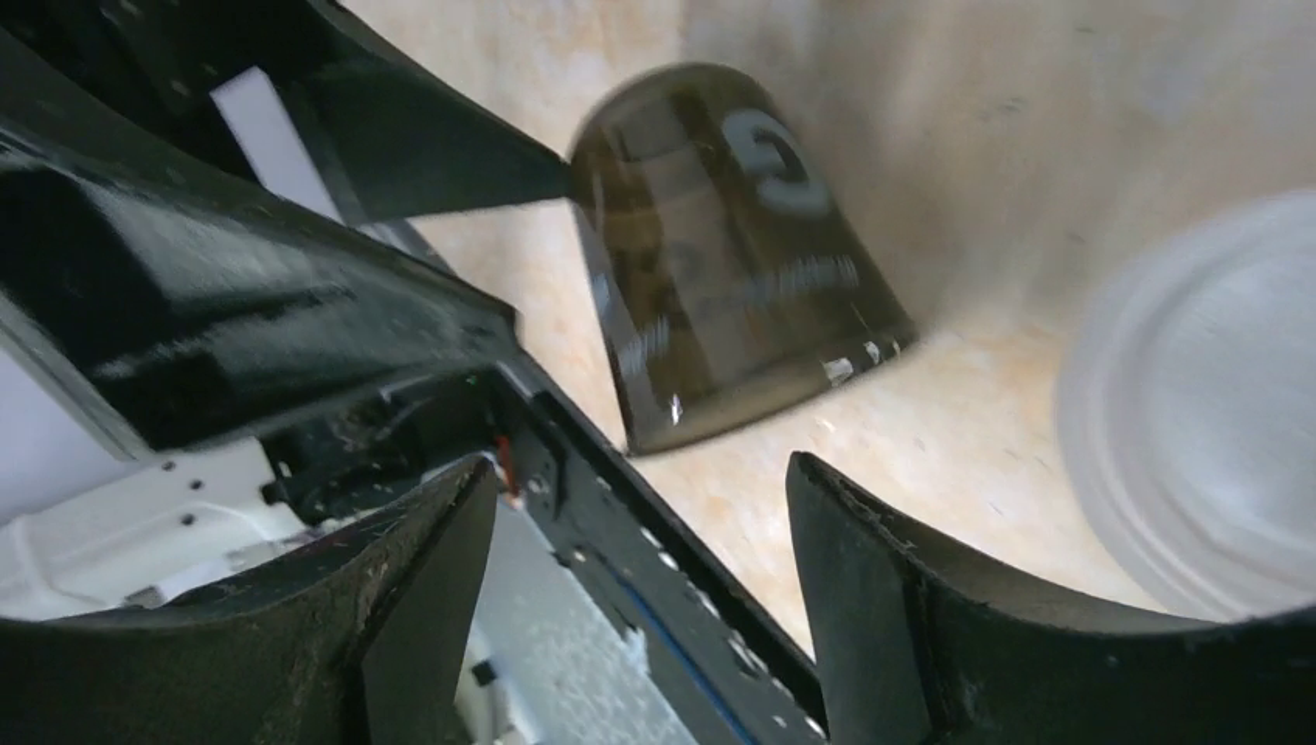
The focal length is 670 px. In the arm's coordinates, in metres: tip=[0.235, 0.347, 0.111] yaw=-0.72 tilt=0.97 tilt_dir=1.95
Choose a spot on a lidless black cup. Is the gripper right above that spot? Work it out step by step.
Lidless black cup: at (751, 314)
Where the gripper would land: (700, 442)
Error right in the image ≈ 0.001 m
Error up in the image ≈ 0.030 m
Image right, in the arm's axes = (cos(yaw), sin(yaw)) = (cos(-0.72), sin(-0.72)) = (0.752, -0.659)
Image up, in the arm's axes = (-sin(yaw), cos(yaw)) = (0.659, 0.752)
Move = error right × image right + error up × image up = 0.001 × (0.752, -0.659) + 0.030 × (0.659, 0.752) = (0.021, 0.022) m
Target = tip + move = (0.235, 0.347) + (0.021, 0.022) = (0.256, 0.369) m
Distance to move = √(0.021² + 0.022²) = 0.030 m
Lined up (within 0.02 m)? 0.030 ≥ 0.02, so no
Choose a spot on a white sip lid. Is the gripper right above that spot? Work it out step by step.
White sip lid: at (1186, 388)
Where the gripper would land: (700, 442)
Error right in the image ≈ 0.070 m
Error up in the image ≈ 0.020 m
Image right, in the arm's axes = (cos(yaw), sin(yaw)) = (cos(-0.72), sin(-0.72)) = (0.752, -0.659)
Image up, in the arm's axes = (-sin(yaw), cos(yaw)) = (0.659, 0.752)
Move = error right × image right + error up × image up = 0.070 × (0.752, -0.659) + 0.020 × (0.659, 0.752) = (0.066, -0.031) m
Target = tip + move = (0.235, 0.347) + (0.066, -0.031) = (0.301, 0.316) m
Distance to move = √(0.066² + (-0.031)²) = 0.073 m
Lined up (within 0.02 m)? 0.073 ≥ 0.02, so no
